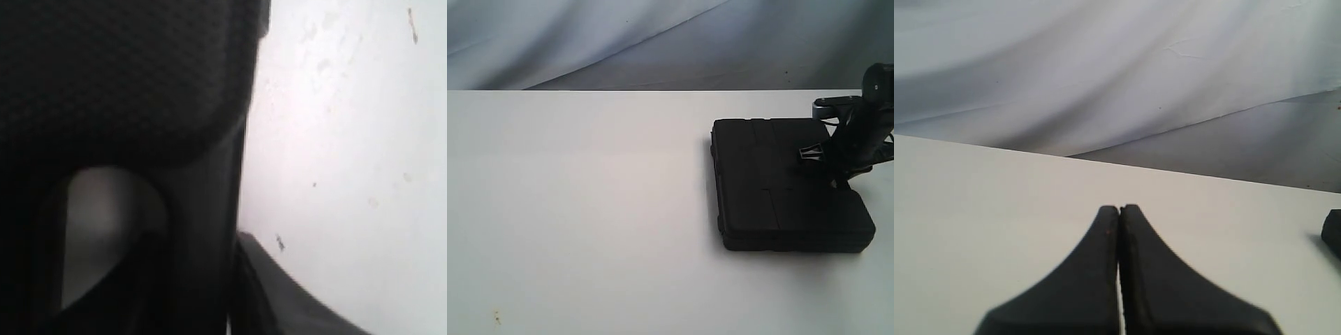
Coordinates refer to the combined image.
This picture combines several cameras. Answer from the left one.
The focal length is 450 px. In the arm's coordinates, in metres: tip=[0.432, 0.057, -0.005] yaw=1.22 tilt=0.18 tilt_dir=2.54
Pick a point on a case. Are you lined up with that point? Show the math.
Case: pixel (82, 71)
Spot straight below the gripper: (197, 289)
Error right in the picture ≈ -0.022 m
Error up in the picture ≈ 0.056 m
Picture right, in the arm's axes = (cos(yaw), sin(yaw)) = (cos(1.22), sin(1.22)) = (0.344, 0.939)
Picture up, in the arm's axes = (-sin(yaw), cos(yaw)) = (-0.939, 0.344)
Move = error right × picture right + error up × picture up = -0.022 × (0.344, 0.939) + 0.056 × (-0.939, 0.344) = (-0.060, -0.001) m
Target = tip + move = (0.432, 0.057) + (-0.060, -0.001) = (0.372, 0.056) m
Length of the move = √((-0.060)² + (-0.001)²) = 0.060 m
Lined up (within 0.02 m)? 0.060 ≥ 0.02, so no
